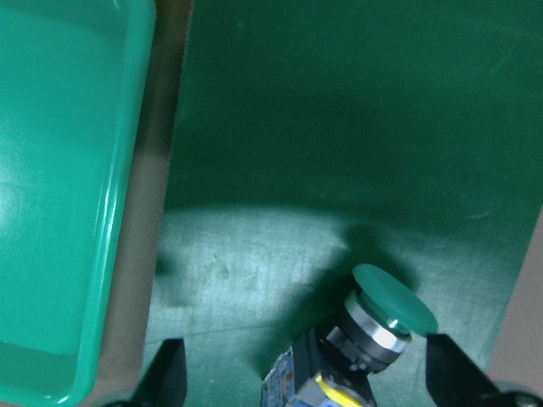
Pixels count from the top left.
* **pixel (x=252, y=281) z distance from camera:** 6.6 inches
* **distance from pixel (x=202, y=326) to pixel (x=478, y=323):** 4.7 inches
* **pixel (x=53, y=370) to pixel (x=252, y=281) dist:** 6.4 inches
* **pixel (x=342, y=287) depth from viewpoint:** 6.6 inches
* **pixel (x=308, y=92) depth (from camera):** 5.9 inches
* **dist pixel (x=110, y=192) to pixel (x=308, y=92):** 4.5 inches
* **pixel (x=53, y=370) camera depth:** 9.5 inches
